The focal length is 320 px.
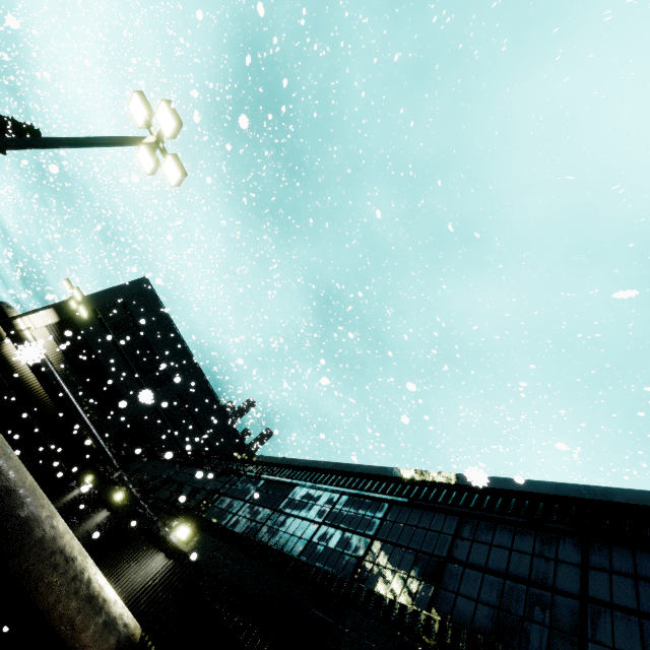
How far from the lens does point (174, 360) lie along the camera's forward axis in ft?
82.4

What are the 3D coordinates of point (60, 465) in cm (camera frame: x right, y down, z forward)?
(-1558, 828, 1914)

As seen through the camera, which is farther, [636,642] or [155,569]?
[155,569]

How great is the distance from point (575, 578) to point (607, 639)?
55 cm

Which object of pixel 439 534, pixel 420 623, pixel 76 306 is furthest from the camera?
pixel 76 306

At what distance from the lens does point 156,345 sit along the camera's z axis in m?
24.5

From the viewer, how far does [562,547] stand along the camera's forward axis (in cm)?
376

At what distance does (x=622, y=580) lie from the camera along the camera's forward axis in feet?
10.6

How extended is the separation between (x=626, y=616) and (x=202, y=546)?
678cm

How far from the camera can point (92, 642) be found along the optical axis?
4.73 meters

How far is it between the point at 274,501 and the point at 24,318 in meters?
21.4

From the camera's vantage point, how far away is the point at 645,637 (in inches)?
111

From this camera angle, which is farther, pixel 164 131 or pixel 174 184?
pixel 174 184

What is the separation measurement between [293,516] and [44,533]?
156 inches

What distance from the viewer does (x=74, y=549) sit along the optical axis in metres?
5.00

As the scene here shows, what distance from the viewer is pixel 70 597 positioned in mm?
4691

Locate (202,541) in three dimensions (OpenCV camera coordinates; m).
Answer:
(-2.60, 4.61, 6.91)

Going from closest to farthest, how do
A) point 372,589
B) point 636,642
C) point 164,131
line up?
point 636,642 → point 372,589 → point 164,131

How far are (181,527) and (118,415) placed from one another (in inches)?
695

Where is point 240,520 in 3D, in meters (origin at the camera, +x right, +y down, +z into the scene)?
(-1.89, 4.35, 7.23)

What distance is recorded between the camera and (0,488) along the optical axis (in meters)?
4.50

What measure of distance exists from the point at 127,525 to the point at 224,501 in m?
3.52
